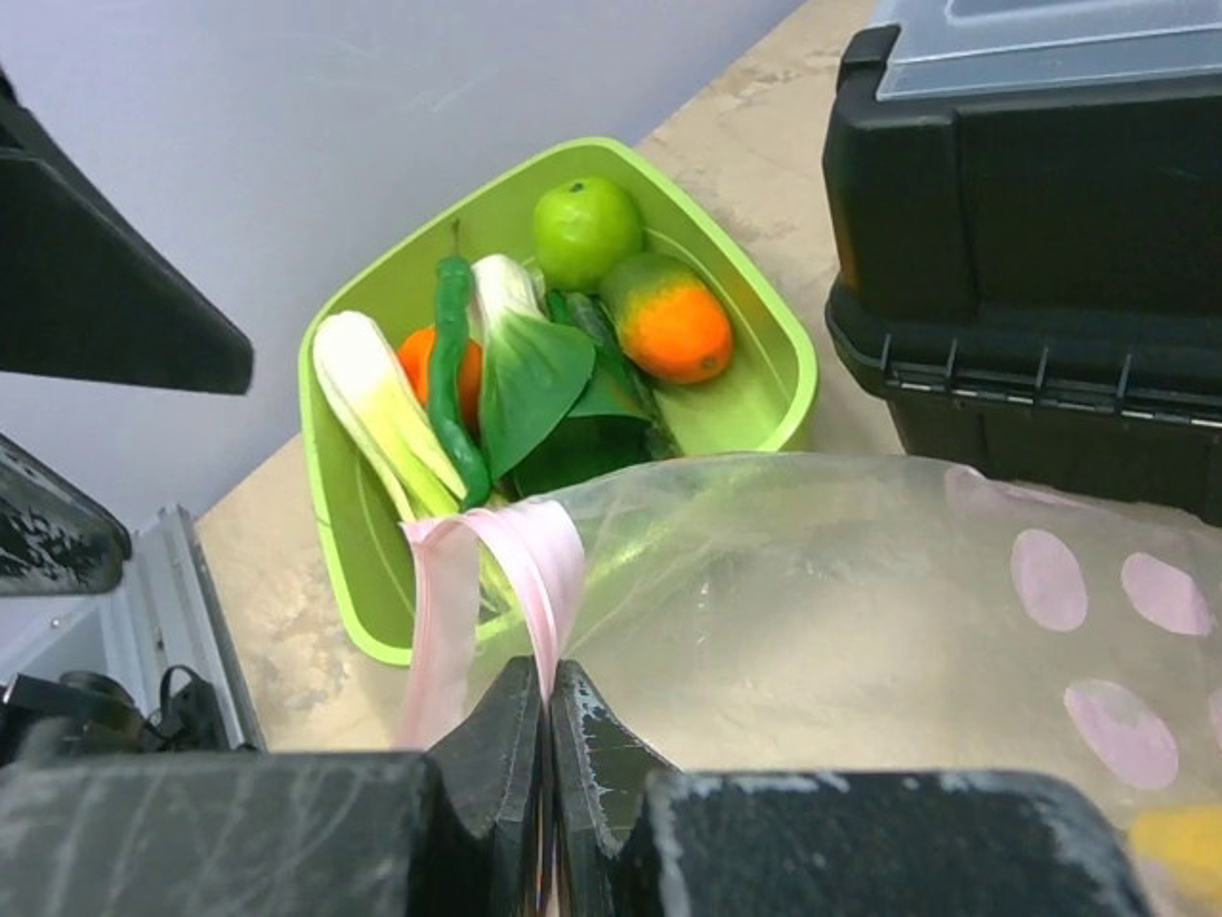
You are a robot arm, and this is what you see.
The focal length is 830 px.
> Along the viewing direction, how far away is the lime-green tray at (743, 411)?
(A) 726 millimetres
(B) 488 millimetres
B
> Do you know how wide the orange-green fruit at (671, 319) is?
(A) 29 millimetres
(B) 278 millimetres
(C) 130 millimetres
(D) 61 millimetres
D
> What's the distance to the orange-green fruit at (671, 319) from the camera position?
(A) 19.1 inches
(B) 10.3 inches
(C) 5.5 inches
A
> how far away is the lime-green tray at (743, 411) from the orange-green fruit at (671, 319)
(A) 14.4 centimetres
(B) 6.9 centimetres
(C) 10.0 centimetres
B
